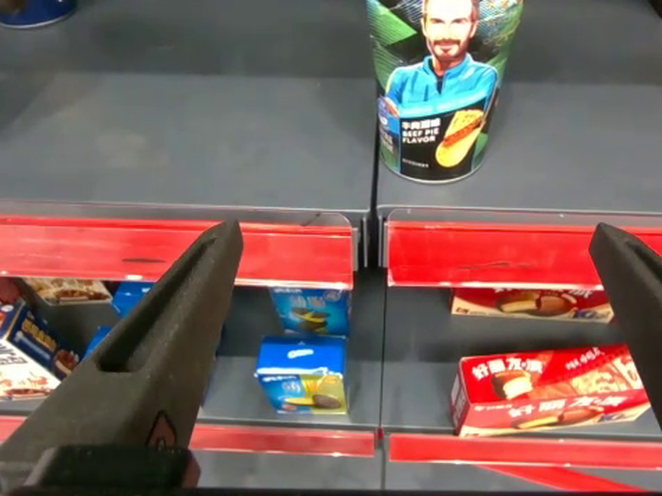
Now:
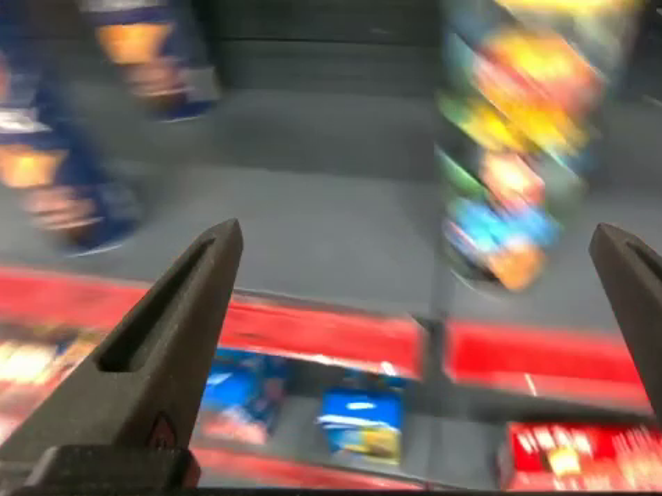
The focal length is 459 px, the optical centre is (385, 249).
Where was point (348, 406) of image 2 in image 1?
[288, 355]
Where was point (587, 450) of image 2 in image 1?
[538, 370]
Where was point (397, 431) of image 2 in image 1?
[341, 375]
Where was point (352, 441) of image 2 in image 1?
[295, 393]
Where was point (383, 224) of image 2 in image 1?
[301, 123]
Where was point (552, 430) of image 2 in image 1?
[505, 358]
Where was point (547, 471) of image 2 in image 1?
[501, 399]
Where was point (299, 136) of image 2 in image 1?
[192, 37]
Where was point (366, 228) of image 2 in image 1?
[281, 128]
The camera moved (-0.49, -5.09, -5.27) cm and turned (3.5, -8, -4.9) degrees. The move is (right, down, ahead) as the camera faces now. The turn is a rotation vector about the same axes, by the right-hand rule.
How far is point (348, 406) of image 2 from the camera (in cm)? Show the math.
In image 1: (288, 355)
Lens distortion: small
With the camera's turn undone = (288, 355) rotated by (-3.5, 8, 4.9) degrees = (343, 376)
Disparity in y = 376 - 406 = -30 px
Pixels from centre = 376 - 249 = 127 px
Depth = (focal length * move down - pixels from centre * move ahead) / disparity = (459 * (-5.09) - 127 * (-5.27)) / (-30) = (-2336.31 - (-669.29)) / (-30) = -1667.02 / (-30) = 55.6 cm
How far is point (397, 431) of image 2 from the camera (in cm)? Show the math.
In image 1: (341, 375)
Lens distortion: small
With the camera's turn undone = (341, 375) rotated by (-3.5, 8, 4.9) degrees = (393, 403)
Disparity in y = 403 - 431 = -28 px
Pixels from centre = 403 - 249 = 154 px
Depth = (focal length * move down - pixels from centre * move ahead) / disparity = (459 * (-5.09) - 154 * (-5.27)) / (-28) = (-2336.31 - (-811.58)) / (-28) = -1524.73 / (-28) = 54.5 cm
